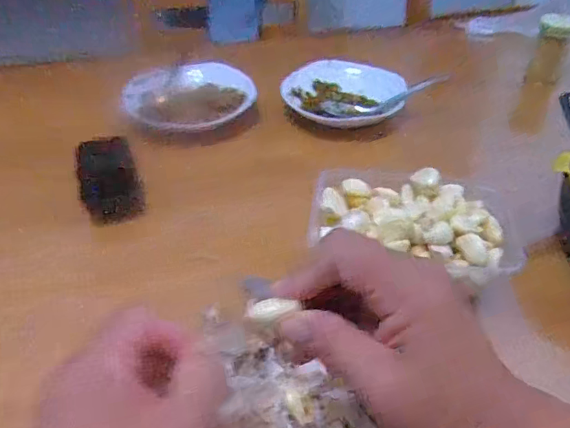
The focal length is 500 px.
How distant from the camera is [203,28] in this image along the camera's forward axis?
1174mm

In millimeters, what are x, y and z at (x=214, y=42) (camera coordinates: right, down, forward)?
(-168, -408, 1194)

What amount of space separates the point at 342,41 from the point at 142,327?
1015mm

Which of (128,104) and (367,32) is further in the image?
(367,32)

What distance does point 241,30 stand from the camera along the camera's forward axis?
118.1 cm

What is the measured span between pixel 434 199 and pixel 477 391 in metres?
0.17

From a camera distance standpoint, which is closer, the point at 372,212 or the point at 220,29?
the point at 372,212

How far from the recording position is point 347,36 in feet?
3.67

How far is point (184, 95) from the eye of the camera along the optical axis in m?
0.63

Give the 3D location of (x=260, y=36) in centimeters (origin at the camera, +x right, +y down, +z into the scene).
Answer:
(-5.8, -42.4, 119.0)

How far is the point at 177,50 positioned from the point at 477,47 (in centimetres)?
68.8

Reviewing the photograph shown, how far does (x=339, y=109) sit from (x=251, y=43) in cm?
67.2

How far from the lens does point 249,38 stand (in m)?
1.19

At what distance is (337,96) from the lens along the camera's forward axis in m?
0.63

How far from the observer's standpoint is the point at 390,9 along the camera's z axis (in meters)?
1.04

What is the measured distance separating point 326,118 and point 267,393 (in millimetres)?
365

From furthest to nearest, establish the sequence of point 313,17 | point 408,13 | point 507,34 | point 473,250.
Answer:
point 313,17, point 408,13, point 507,34, point 473,250

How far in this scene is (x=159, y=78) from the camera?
644mm

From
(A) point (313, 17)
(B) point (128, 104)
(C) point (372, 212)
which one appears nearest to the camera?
(C) point (372, 212)

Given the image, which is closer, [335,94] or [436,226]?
[436,226]

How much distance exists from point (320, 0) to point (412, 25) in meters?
0.23

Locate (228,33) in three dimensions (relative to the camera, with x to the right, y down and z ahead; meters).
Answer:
(-0.132, -0.427, 1.185)

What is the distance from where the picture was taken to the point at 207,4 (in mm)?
1147
